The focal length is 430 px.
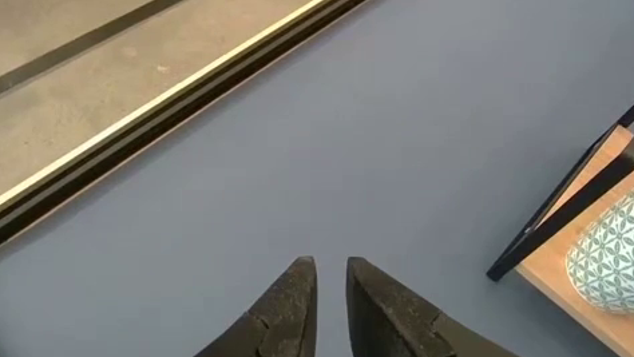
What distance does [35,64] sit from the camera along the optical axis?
1.489 meters

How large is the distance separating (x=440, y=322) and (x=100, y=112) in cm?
153.1

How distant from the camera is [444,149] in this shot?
17.70 inches

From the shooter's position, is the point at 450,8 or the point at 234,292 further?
the point at 450,8

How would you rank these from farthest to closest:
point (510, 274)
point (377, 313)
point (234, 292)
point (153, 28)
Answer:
point (153, 28), point (510, 274), point (234, 292), point (377, 313)

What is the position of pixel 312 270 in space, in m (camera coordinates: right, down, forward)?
(-0.001, 0.021, 0.096)

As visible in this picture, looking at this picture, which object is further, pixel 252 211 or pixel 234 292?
pixel 252 211

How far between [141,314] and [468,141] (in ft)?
1.161

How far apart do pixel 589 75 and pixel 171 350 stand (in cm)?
53.9

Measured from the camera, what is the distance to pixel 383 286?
87 mm

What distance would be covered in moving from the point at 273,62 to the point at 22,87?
1353mm

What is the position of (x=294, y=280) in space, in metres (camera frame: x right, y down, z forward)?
(-0.005, 0.021, 0.088)

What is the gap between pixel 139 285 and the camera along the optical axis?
34.7 centimetres

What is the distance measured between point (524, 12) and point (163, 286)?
1.784 ft

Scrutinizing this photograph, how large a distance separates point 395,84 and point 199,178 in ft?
0.777

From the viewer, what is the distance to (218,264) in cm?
36.4

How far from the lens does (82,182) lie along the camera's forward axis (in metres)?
0.382

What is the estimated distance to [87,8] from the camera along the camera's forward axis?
1667 mm

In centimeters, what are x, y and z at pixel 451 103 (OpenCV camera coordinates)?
(14.5, -8.1, 48.2)

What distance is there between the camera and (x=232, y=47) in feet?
5.303

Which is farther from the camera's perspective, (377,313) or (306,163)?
(306,163)

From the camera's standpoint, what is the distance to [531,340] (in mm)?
357

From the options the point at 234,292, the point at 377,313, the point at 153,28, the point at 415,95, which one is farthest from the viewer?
the point at 153,28
